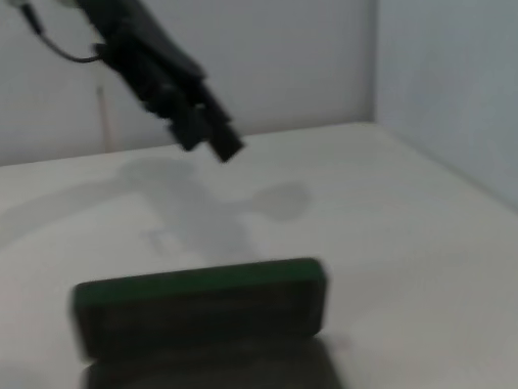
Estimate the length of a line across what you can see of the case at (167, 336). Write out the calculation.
Real size ~ 17.5 cm
Edge pixels: (80, 344), (321, 323)
Apparent size = sqrt((321 - 80)**2 + (344 - 323)**2) = 242 px
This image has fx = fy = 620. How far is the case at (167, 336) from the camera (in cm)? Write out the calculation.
Depth = focal length * real size / apparent size = 620 * 17.5 / 242 = 44.8 cm
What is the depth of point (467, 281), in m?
0.539
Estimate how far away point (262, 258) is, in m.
0.571
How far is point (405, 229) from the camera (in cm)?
62.2
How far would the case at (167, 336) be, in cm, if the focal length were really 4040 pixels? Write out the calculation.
Depth = focal length * real size / apparent size = 4040 * 17.5 / 242 = 292.1 cm
